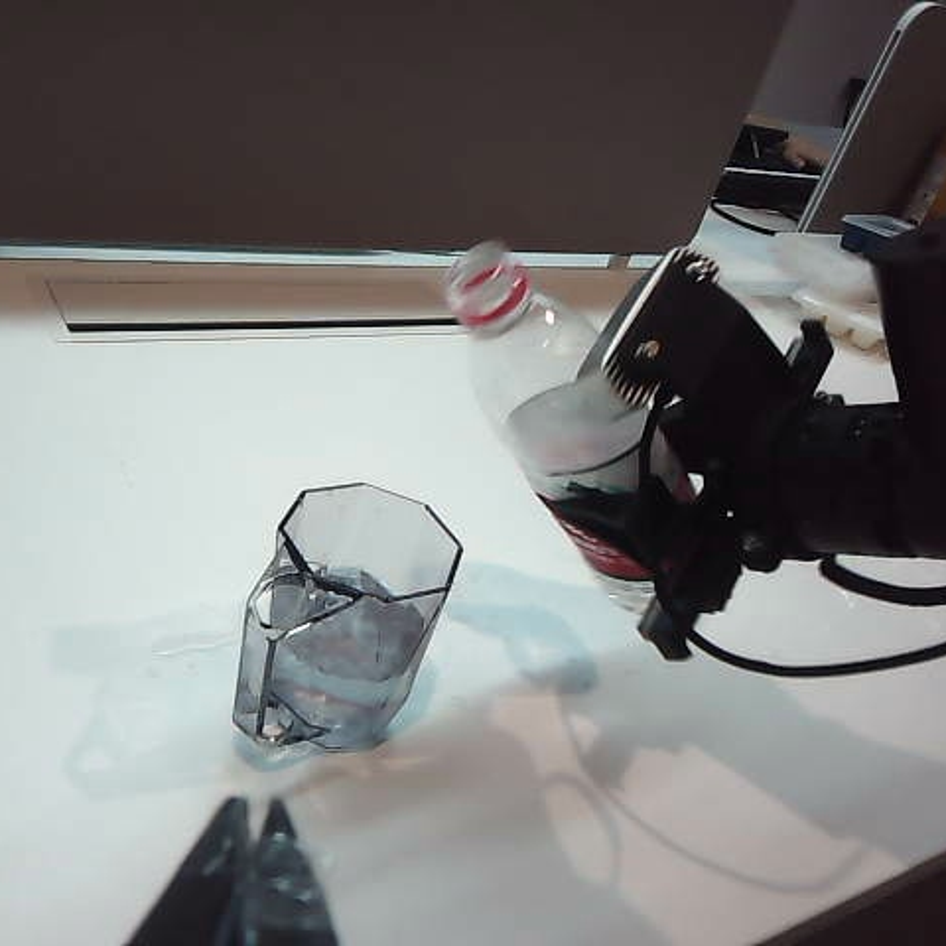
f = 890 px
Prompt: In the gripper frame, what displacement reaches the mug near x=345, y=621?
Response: 0.3 in right / 5.6 in down / 8.5 in forward

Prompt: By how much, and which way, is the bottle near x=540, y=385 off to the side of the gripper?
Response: 3.4 in right

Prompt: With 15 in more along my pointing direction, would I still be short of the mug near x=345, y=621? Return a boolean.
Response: False

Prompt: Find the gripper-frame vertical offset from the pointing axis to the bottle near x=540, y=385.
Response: 2.5 in down

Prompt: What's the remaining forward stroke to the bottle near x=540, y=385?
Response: Around 10.6 in

